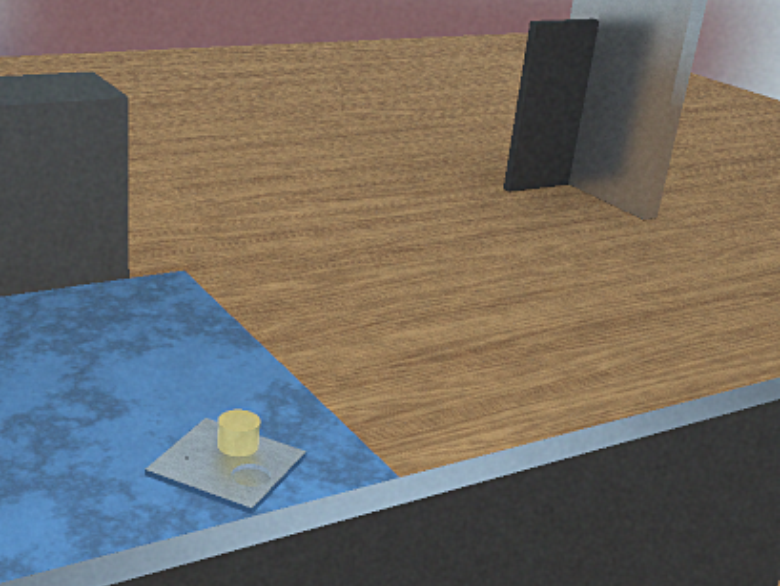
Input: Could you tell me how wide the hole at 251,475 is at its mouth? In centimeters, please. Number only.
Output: 4.3
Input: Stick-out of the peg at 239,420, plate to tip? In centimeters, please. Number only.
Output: 3.2
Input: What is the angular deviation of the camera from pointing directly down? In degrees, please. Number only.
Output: 66
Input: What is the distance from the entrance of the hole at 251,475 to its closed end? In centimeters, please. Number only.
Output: 0.6
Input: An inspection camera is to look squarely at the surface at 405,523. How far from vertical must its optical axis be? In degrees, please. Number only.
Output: 90
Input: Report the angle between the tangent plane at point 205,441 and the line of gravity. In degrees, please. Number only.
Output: 90
